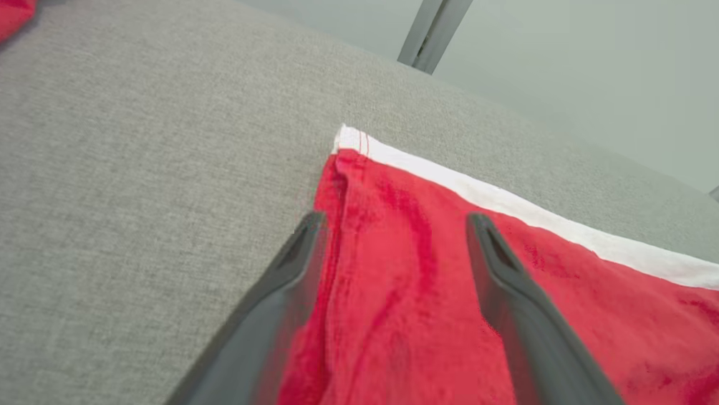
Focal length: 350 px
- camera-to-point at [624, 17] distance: 592 millimetres
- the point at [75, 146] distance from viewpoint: 166 millimetres
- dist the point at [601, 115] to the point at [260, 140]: 827 millimetres
